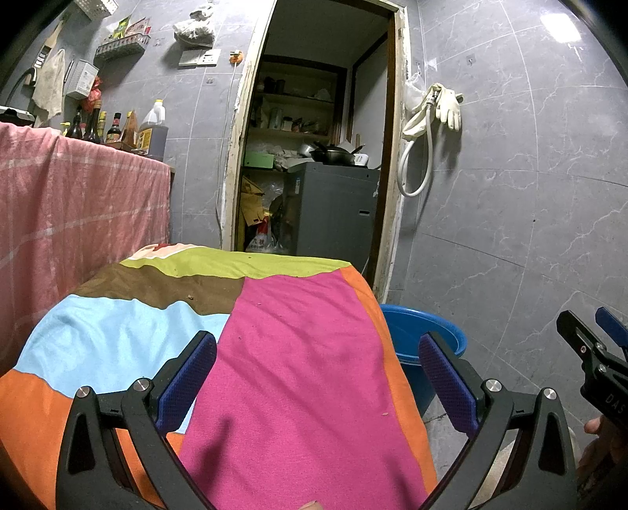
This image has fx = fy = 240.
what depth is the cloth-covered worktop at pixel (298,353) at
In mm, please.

Estimated at 220 millimeters.

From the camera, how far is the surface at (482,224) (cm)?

67 centimeters from the camera.

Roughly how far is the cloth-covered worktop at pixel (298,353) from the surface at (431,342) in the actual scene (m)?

0.15 meters

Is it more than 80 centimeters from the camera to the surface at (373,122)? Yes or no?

Yes

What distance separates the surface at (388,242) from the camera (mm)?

It's 1067 millimeters away.

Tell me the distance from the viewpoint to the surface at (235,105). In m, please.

About 0.73 meters.

